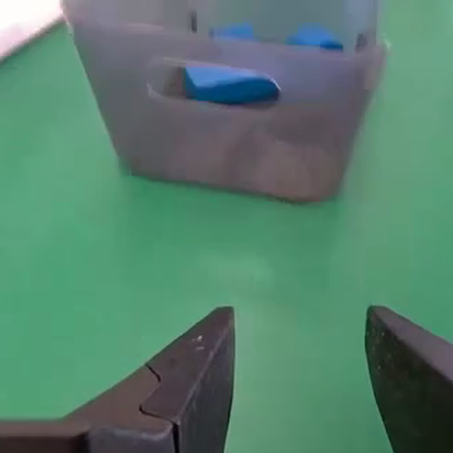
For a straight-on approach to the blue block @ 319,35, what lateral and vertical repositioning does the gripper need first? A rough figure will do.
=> 1 inch right, 4 inches up.
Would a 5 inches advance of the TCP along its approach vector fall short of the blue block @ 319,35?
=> Yes.
